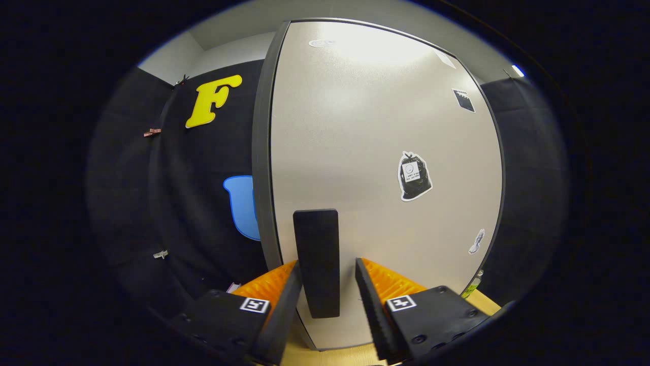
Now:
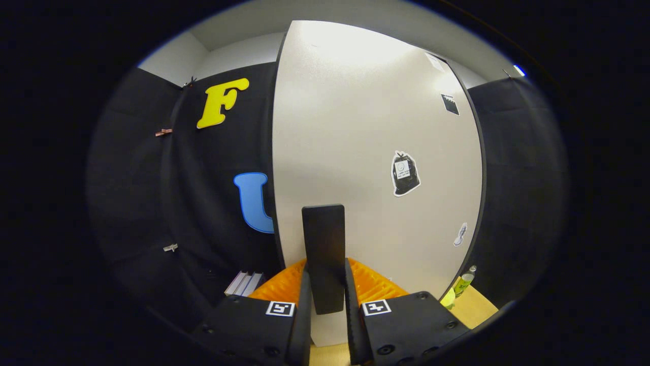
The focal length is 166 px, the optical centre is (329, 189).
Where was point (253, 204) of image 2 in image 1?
[244, 209]
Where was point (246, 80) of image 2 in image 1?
[238, 77]
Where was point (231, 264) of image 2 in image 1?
[223, 273]
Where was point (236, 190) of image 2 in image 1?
[226, 195]
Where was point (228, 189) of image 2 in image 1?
[218, 194]
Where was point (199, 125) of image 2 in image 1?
[188, 124]
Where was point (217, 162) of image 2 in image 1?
[205, 164]
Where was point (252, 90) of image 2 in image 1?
[244, 87]
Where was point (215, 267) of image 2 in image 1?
[207, 275]
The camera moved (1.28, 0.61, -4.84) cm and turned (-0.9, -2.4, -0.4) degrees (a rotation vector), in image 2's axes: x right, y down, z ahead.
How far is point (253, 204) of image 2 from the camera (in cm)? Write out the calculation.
In image 1: (244, 209)
Lens distortion: too large to triangulate
Depth by eye ≈ 65.7 cm
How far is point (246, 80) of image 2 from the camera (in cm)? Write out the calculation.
In image 1: (238, 77)
Lens distortion: too large to triangulate
Depth by eye ≈ 59.6 cm
